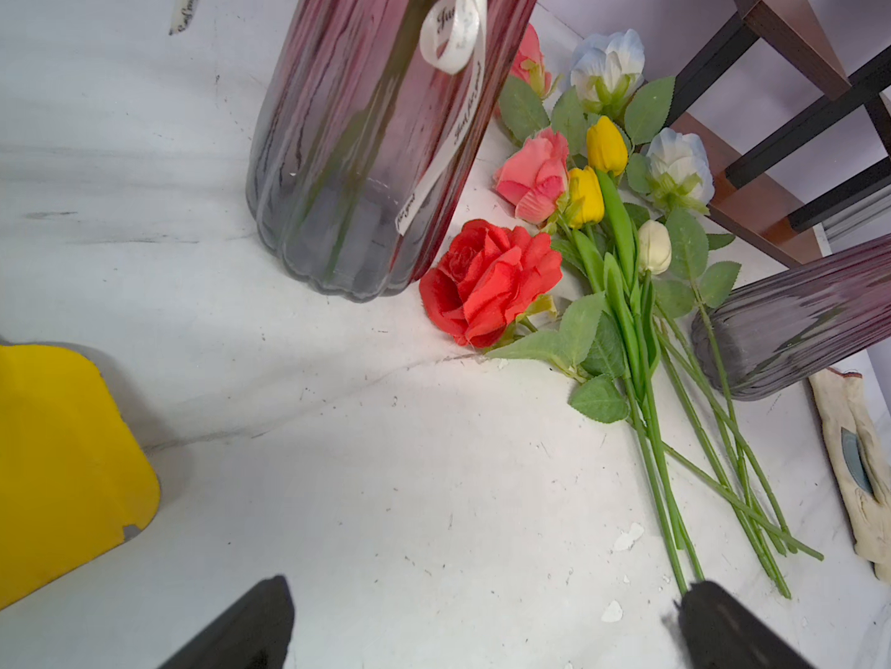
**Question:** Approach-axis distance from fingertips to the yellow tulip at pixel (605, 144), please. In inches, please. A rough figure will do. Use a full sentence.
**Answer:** Along the gripper's pointing direction, the yellow tulip at pixel (605, 144) lies ahead of the fingertips by 14 inches.

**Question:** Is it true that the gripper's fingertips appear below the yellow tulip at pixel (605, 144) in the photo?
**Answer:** Yes.

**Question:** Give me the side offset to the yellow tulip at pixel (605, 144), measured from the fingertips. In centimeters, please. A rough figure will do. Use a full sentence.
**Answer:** The arm's lateral step to align the jaws with the yellow tulip at pixel (605, 144) is 10 centimeters right.

